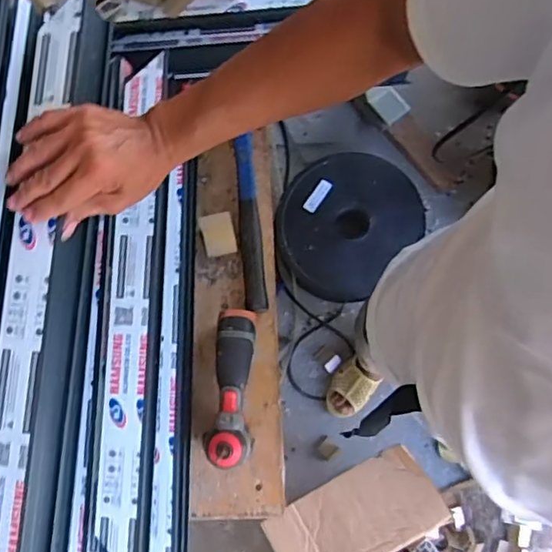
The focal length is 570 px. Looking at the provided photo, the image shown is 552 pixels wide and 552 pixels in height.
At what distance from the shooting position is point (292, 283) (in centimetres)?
143.5

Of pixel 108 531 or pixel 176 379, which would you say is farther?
pixel 176 379

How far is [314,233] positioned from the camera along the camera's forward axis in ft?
4.40

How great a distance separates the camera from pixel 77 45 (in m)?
0.54

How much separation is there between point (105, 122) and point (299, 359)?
3.267 feet

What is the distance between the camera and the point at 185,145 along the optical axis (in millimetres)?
506

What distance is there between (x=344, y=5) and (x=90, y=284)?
366 mm

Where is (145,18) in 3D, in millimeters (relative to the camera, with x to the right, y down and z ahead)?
(-152, -295, 665)

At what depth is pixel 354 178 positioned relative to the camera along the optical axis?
1.37 m

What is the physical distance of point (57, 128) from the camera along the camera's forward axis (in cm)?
49.8

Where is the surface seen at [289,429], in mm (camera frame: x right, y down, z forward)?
(29, 379, 1375)

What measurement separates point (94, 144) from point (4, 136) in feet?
0.50

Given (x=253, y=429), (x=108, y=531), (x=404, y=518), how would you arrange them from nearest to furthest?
1. (x=108, y=531)
2. (x=253, y=429)
3. (x=404, y=518)

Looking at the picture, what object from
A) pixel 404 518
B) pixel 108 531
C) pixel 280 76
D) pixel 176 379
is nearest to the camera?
pixel 280 76

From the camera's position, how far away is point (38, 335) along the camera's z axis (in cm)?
48.0

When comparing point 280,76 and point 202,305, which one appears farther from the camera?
point 202,305

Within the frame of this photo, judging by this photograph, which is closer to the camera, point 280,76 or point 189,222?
point 280,76

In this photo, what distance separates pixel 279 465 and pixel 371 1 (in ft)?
1.76

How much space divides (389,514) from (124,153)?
924 millimetres

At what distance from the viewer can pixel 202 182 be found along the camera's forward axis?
811mm

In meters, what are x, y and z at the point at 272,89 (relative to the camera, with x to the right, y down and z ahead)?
(-0.004, -0.154, 0.486)

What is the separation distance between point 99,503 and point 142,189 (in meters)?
0.32

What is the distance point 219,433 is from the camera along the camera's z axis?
0.63m
